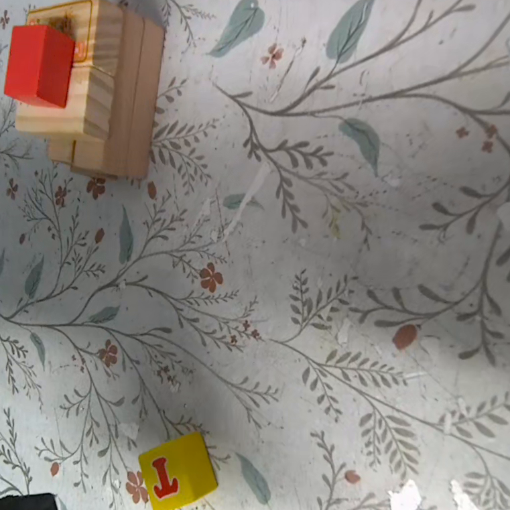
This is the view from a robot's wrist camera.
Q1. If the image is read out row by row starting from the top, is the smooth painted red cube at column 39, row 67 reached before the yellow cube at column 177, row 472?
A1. yes

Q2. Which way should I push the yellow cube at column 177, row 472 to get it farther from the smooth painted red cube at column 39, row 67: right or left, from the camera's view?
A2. right

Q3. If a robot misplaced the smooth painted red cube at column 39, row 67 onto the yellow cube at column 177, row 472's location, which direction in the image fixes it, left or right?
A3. left

